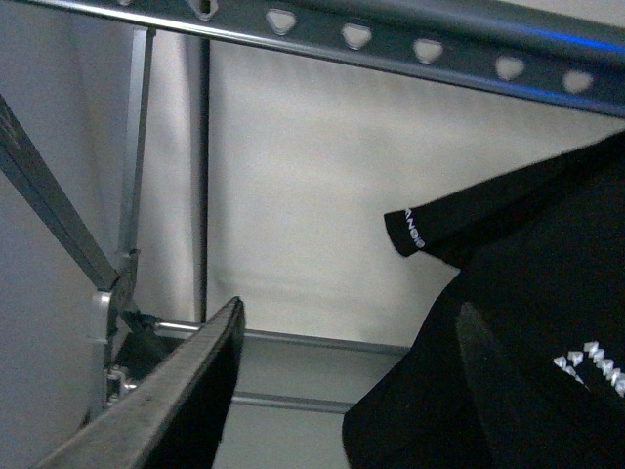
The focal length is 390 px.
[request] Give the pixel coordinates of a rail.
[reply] (391, 40)
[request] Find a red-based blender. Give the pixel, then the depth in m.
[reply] not in the image
